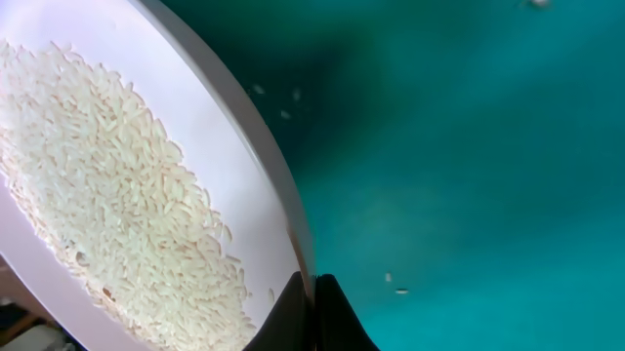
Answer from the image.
Depth to the point at (320, 107), please.
A. 10 centimetres
B. 6 centimetres
C. 17 centimetres
D. 3 centimetres
Answer: C
camera to the point at (507, 185) distance pls
A. 16 centimetres
B. 9 centimetres
Answer: A
I need the actual distance from the point at (322, 256) to the point at (492, 175), not the on-screen one.
A. 6 centimetres
B. 11 centimetres
Answer: B
What distance separates the point at (322, 256) from the camera?
A. 94 centimetres
B. 45 centimetres
C. 10 centimetres
D. 21 centimetres
Answer: D
If you measured straight from the point at (507, 185) to the point at (588, 171) with a ruler, what would you get?
A. 2 centimetres
B. 14 centimetres
C. 3 centimetres
D. 7 centimetres
Answer: C
